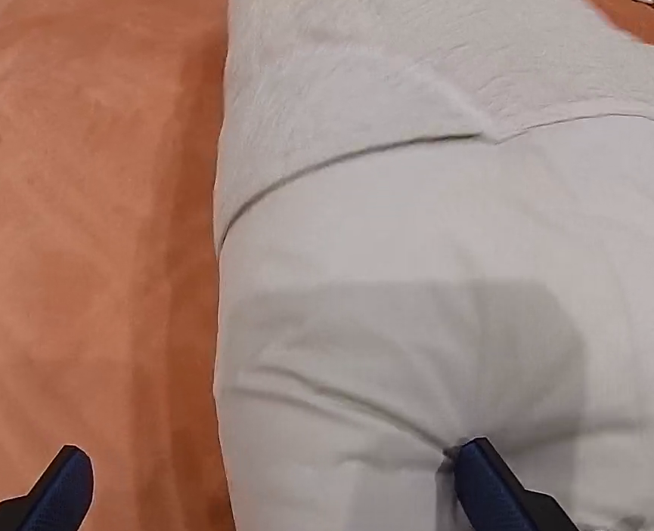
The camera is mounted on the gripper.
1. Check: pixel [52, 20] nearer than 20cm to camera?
nope
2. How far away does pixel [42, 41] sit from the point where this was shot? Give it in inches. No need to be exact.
roughly 14in
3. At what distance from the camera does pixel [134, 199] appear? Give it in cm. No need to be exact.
roughly 24cm
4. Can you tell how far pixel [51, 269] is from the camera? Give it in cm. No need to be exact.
roughly 20cm
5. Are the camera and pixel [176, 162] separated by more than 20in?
nope
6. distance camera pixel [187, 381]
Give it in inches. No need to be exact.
roughly 7in
